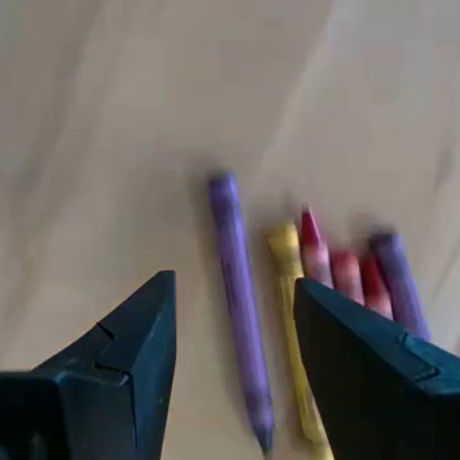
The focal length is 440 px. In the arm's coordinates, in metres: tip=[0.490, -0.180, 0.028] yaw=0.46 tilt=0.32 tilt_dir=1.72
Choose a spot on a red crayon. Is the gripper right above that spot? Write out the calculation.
Red crayon: pixel (369, 269)
Where the gripper would land: (231, 274)
Offset right in the picture ≈ 0.044 m
Offset up in the picture ≈ 0.002 m
Picture right, in the arm's axes = (cos(yaw), sin(yaw)) = (cos(0.46), sin(0.46)) = (0.896, 0.444)
Picture up, in the arm's axes = (-sin(yaw), cos(yaw)) = (-0.444, 0.896)
Move = offset right * picture right + offset up * picture up = 0.044 * (0.896, 0.444) + 0.002 * (-0.444, 0.896) = (0.039, 0.021) m
Target = tip + move = (0.490, -0.180) + (0.039, 0.021) = (0.529, -0.159) m
Length of the move = sqrt(0.039^2 + 0.021^2) = 0.044 m
Lined up (within 0.02 m)? 0.044 >= 0.02, so no
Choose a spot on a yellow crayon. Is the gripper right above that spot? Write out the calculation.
Yellow crayon: pixel (283, 238)
Where the gripper would land: (231, 274)
Offset right in the picture ≈ 0.016 m
Offset up in the picture ≈ 0.011 m
Picture right, in the arm's axes = (cos(yaw), sin(yaw)) = (cos(0.46), sin(0.46)) = (0.896, 0.444)
Picture up, in the arm's axes = (-sin(yaw), cos(yaw)) = (-0.444, 0.896)
Move = offset right * picture right + offset up * picture up = 0.016 * (0.896, 0.444) + 0.011 * (-0.444, 0.896) = (0.009, 0.017) m
Target = tip + move = (0.490, -0.180) + (0.009, 0.017) = (0.499, -0.163) m
Length of the move = sqrt(0.009^2 + 0.017^2) = 0.019 m
Lined up (within 0.02 m)? 0.019 < 0.02, so yes
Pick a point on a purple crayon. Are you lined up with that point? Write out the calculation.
Purple crayon: pixel (222, 183)
Where the gripper would land: (231, 274)
Offset right in the picture ≈ -0.003 m
Offset up in the picture ≈ 0.028 m
Picture right, in the arm's axes = (cos(yaw), sin(yaw)) = (cos(0.46), sin(0.46)) = (0.896, 0.444)
Picture up, in the arm's axes = (-sin(yaw), cos(yaw)) = (-0.444, 0.896)
Move = offset right * picture right + offset up * picture up = -0.003 * (0.896, 0.444) + 0.028 * (-0.444, 0.896) = (-0.015, 0.024) m
Target = tip + move = (0.490, -0.180) + (-0.015, 0.024) = (0.475, -0.156) m
Length of the move = sqrt((-0.015)^2 + 0.024^2) = 0.028 m
Lined up (within 0.02 m)? 0.028 >= 0.02, so no
